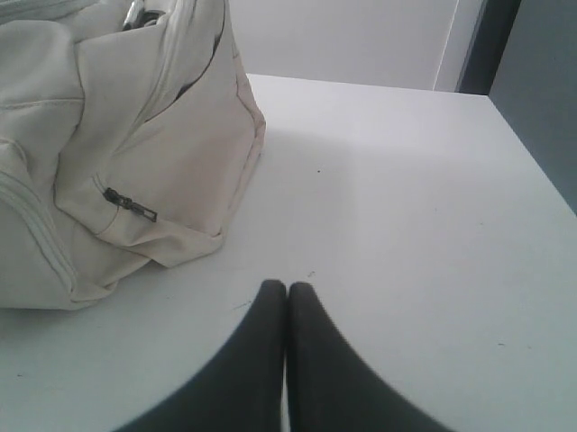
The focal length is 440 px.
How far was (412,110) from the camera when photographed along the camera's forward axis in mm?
642

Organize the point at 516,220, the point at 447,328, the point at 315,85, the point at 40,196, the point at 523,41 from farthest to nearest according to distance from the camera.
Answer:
the point at 523,41
the point at 315,85
the point at 516,220
the point at 447,328
the point at 40,196

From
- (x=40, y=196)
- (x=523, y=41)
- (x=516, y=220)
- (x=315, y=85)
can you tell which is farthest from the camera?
(x=523, y=41)

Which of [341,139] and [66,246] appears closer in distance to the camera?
[66,246]

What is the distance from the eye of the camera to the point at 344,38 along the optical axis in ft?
3.567

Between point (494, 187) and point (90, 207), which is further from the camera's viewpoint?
point (494, 187)

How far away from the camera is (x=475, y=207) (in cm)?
44.9

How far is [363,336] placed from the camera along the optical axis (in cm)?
31.1

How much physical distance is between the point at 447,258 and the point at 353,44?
0.832 meters

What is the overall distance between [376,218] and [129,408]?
26.4cm

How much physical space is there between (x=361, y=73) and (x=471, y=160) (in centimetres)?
66.6

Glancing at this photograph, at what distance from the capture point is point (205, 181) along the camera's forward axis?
1.316 ft

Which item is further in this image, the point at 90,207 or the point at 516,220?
the point at 516,220

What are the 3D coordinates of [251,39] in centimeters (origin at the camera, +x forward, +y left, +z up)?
(109.9, 8.9, 39.5)

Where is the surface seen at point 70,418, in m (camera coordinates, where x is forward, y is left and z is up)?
(0.253, 0.122, -0.124)

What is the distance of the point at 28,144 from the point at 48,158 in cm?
1.4

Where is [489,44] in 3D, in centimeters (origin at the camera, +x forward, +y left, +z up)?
(104.7, -47.3, 36.2)

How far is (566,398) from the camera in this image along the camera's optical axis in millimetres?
279

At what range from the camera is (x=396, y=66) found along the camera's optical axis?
1.121 m

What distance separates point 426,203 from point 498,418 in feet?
0.734

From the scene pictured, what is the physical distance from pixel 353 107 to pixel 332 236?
0.973 ft

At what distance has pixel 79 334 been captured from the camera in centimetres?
30.1

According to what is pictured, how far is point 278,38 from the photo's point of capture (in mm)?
1094
